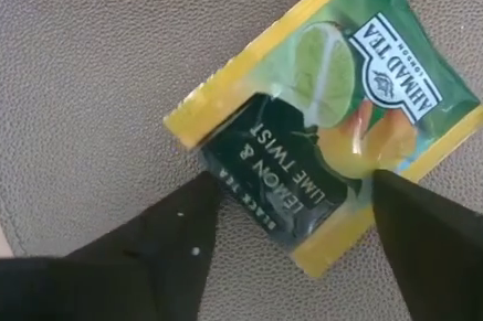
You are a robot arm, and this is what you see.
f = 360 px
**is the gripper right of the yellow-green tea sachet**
No

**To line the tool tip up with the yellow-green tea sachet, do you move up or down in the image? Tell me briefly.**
In the picture, up.

